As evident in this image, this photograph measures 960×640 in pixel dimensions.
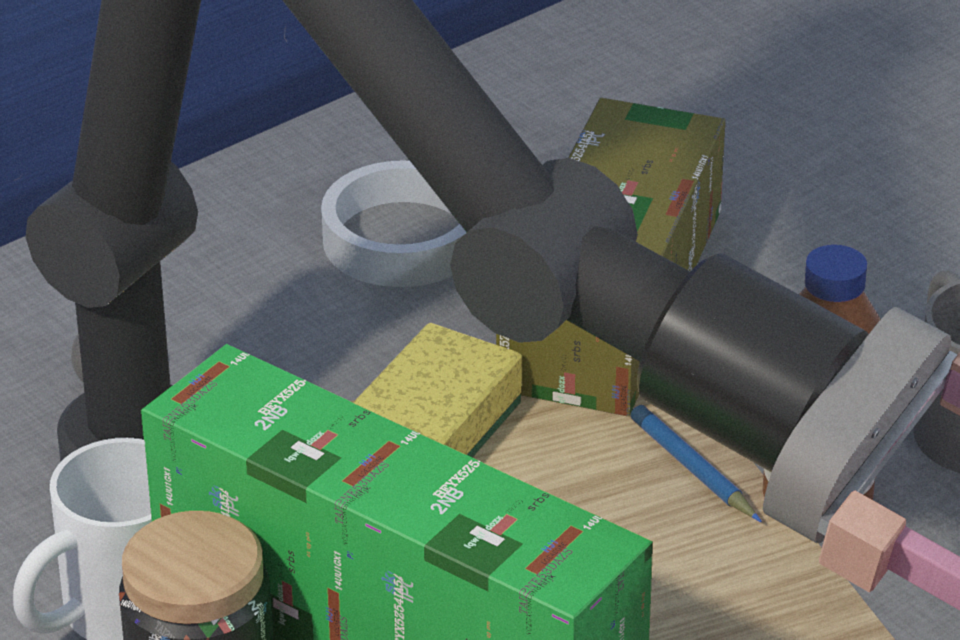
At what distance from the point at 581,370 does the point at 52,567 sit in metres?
0.300

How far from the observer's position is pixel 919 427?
1.629 meters

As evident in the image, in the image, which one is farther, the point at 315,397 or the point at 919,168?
the point at 919,168

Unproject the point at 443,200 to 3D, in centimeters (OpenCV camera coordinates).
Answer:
(-1.6, -5.3, 135.6)

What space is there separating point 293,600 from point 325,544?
1.92 inches

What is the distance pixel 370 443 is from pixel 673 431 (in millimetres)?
299

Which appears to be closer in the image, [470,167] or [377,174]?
[470,167]

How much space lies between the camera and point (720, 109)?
74.56 inches

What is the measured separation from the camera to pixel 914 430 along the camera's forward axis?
1.640 meters

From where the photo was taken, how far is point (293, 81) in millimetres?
2059

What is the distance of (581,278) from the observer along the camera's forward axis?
133.7cm

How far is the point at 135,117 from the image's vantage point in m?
1.446

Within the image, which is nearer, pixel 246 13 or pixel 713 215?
pixel 713 215

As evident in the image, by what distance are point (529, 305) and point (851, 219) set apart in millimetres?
500

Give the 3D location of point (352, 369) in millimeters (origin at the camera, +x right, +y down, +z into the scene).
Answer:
(-70, 27, 1690)

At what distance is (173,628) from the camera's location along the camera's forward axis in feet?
4.434

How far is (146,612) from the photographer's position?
4.439 feet
